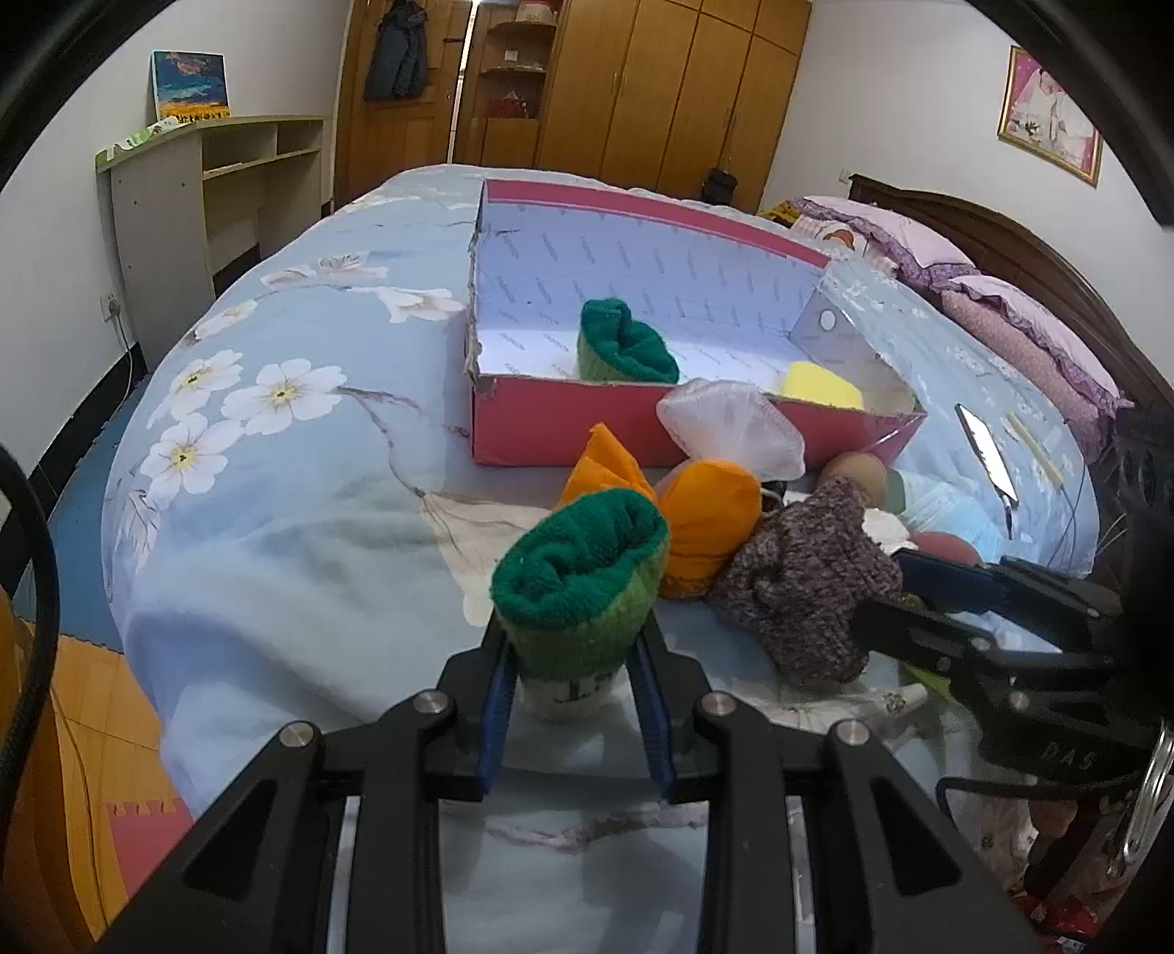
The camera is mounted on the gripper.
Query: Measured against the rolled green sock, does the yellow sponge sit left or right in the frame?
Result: Right
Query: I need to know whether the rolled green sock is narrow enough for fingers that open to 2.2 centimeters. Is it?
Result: Nope
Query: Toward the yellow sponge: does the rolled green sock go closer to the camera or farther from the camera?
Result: Farther
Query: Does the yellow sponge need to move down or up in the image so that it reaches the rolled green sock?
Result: Down
